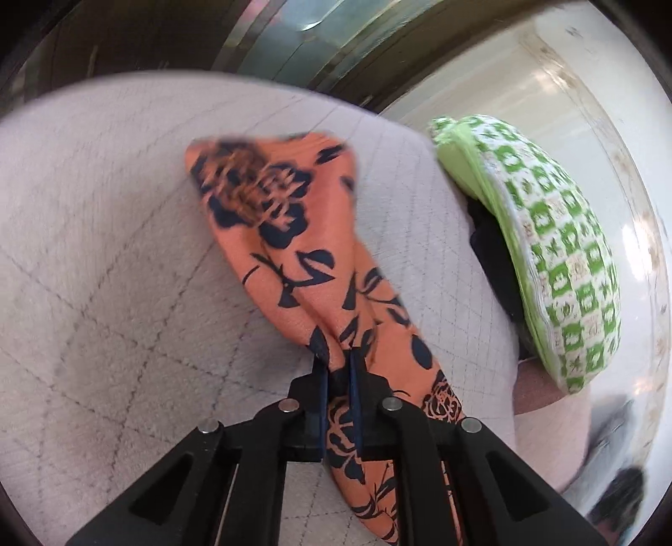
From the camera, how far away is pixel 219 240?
0.108 meters

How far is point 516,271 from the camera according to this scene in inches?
13.02

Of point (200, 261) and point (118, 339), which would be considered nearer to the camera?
point (118, 339)

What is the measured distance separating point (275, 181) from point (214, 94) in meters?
0.104

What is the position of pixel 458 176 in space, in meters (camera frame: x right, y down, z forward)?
(0.196, -0.179, 0.351)

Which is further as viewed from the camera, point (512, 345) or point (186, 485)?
point (512, 345)

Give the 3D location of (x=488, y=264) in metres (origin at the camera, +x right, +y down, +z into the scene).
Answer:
(0.246, -0.039, 0.364)

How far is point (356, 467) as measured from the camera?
114 mm

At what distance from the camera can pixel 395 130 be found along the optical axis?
1.086 ft

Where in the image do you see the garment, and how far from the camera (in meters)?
(286, 235), 0.125 meters

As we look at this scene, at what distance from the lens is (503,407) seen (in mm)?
301

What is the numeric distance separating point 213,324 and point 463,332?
24.8 centimetres

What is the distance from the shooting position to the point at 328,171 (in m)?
0.146

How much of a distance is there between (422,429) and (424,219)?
0.826 feet

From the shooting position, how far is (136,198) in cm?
9.0

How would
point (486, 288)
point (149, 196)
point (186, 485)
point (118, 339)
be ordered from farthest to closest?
point (486, 288), point (149, 196), point (118, 339), point (186, 485)

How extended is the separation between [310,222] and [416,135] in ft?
1.285

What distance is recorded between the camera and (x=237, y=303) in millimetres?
112
